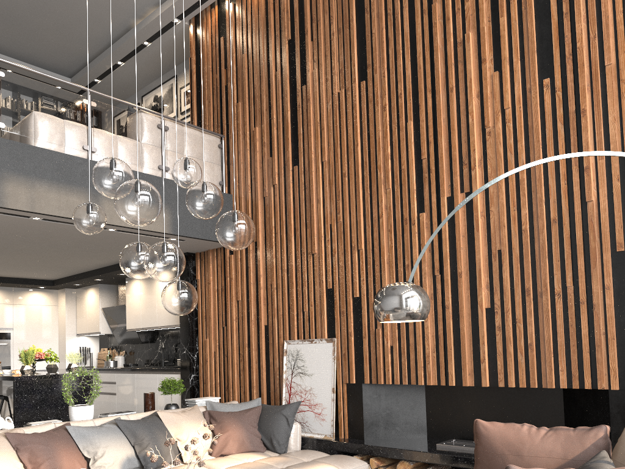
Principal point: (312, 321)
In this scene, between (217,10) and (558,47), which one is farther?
(217,10)

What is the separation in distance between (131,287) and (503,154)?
587 cm

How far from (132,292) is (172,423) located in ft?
12.6

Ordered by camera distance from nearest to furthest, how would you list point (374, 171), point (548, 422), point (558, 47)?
point (558, 47), point (548, 422), point (374, 171)

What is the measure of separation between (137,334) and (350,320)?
4529mm

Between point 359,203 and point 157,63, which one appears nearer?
point 359,203

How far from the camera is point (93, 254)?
6855 mm

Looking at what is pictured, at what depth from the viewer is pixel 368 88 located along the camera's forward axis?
514 centimetres

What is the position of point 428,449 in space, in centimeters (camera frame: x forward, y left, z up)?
(458, -100, -110)

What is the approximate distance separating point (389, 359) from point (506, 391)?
1.05 metres

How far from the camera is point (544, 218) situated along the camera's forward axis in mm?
4012

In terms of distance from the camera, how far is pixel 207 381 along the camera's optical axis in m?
6.72

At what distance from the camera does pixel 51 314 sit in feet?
30.9

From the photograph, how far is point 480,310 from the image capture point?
433 cm

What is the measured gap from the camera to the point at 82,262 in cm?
741

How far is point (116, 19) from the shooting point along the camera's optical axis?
7.33m

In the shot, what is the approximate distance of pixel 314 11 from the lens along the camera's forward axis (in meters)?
5.63

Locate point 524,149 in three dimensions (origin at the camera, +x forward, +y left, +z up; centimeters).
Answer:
(415, -165, 134)

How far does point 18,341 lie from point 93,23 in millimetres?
5097

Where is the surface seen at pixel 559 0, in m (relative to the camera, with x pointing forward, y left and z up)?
(3.99, -1.85, 2.39)

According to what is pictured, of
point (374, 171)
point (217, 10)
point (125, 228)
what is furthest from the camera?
point (217, 10)

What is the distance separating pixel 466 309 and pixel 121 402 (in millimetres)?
5592

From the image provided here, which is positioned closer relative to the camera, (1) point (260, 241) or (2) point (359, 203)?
(2) point (359, 203)
